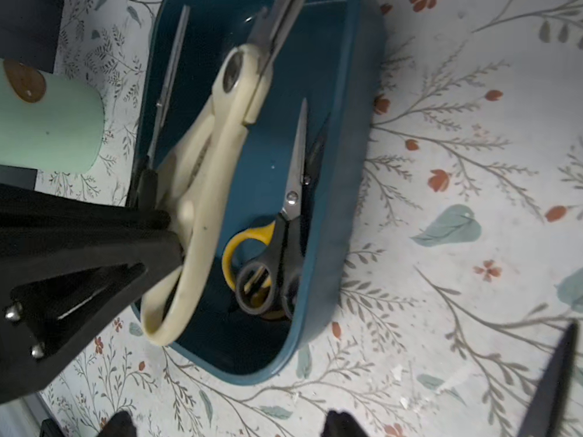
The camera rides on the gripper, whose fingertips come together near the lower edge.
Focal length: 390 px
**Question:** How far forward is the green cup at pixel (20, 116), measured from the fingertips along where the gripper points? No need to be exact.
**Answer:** 33 cm.

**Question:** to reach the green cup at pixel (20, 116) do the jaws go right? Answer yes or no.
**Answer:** No.

